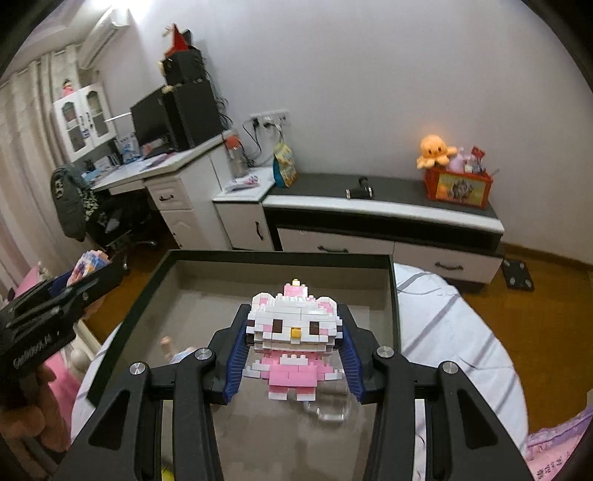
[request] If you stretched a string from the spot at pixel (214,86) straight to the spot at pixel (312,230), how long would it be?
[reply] The distance separating the spot at pixel (214,86) and the spot at pixel (312,230) is roughly 106.6 cm.
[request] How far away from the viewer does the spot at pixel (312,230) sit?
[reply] The estimated depth of the spot at pixel (312,230) from the camera is 108.6 cm.
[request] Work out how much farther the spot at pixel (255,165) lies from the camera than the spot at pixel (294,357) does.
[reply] Subtracting the depth of the spot at pixel (294,357) from that of the spot at pixel (255,165) gives 126.3 cm.
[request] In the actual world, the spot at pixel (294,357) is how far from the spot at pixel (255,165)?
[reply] The spot at pixel (294,357) and the spot at pixel (255,165) sit about 141.5 cm from each other.
